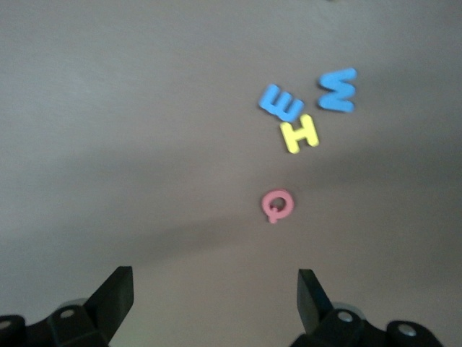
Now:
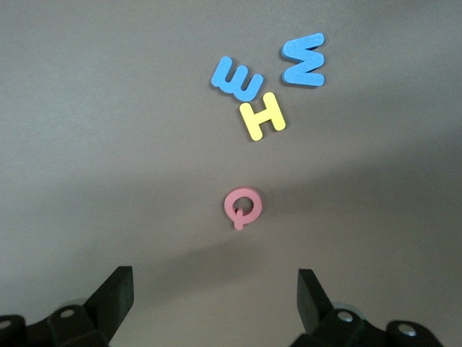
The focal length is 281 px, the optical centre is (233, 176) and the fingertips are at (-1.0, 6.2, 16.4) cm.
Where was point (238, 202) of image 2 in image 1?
[274, 201]
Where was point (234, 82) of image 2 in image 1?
[278, 105]
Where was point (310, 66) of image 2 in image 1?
[342, 95]
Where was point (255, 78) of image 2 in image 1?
[297, 103]
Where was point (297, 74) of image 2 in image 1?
[330, 101]
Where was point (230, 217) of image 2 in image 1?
[266, 212]
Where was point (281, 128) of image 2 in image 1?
[315, 144]
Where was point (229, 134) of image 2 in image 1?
[271, 146]
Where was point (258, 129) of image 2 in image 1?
[295, 144]
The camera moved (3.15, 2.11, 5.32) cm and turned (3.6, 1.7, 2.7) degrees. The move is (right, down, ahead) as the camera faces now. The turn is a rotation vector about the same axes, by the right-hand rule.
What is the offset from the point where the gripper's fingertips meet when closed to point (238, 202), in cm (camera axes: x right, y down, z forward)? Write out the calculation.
In image 1: (274, 201)
Lens distortion: small
With the camera's turn undone = (274, 201) rotated by (-3.6, -1.7, -2.7) degrees = (267, 217)
Parallax in x = 267 − 238 = 29 px
Pixels from centre = 267 − 233 = 34 px
Depth = (focal length × move right − pixels from centre × move ahead) / parallax = (281 × 3.15 − 34 × 5.32) / 29 = (885.15 − 180.88) / 29 = 704.27 / 29 = 24.3 cm
Right of the camera = (x − centre x) × depth / focal length = (238 − 233) × 24.3 / 281 = 0.4 cm
Down from the camera = (y − centre y) × depth / focal length = (202 − 176) × 24.3 / 281 = 2.2 cm
Offset = (right, down, depth) − fingertips = (0.4, 2.2, 24.3) − (-1.0, 6.2, 16.4) = (1.4, -4.0, 7.9) cm
Between the fingers? no
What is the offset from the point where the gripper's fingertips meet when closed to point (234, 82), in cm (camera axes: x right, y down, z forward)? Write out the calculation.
In image 1: (278, 105)
Lens distortion: small
With the camera's turn undone = (278, 105) rotated by (-3.6, -1.7, -2.7) degrees = (266, 122)
Parallax in y = 122 − 82 = 40 px
Pixels from centre = 122 − 176 = -54 px
Depth = (focal length × move down − pixels from centre × move ahead) / parallax = (281 × 2.11 − (-54) × 5.32) / 40 = (592.91 − (-287.28)) / 40 = 880.19 / 40 = 22.0 cm
Right of the camera = (x − centre x) × depth / focal length = (234 − 233) × 22.0 / 281 = 0.1 cm
Down from the camera = (y − centre y) × depth / focal length = (82 − 176) × 22.0 / 281 = -7.4 cm
Offset = (right, down, depth) − fingertips = (0.1, -7.4, 22.0) − (-1.0, 6.2, 16.4) = (1.1, -13.6, 5.6) cm
Between the fingers? no
